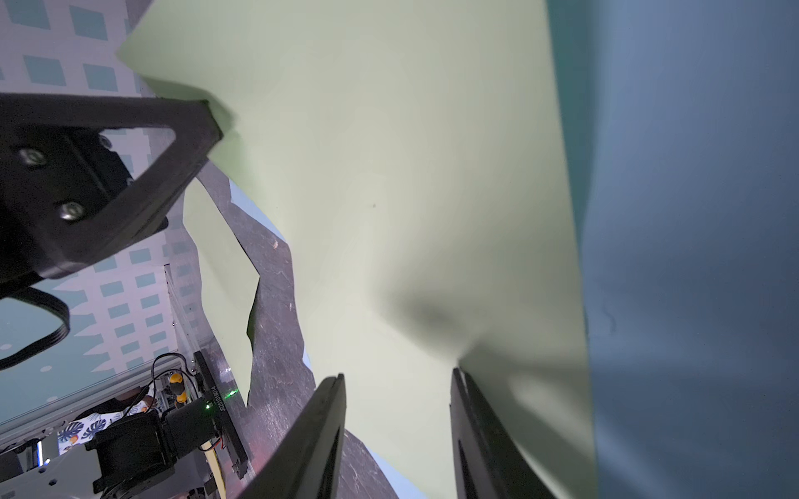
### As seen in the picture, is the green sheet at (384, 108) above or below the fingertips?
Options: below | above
above

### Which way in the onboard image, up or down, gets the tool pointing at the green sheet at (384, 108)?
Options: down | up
up

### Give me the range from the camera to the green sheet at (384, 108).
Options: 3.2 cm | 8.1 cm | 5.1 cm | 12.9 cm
8.1 cm

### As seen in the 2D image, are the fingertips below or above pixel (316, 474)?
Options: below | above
above

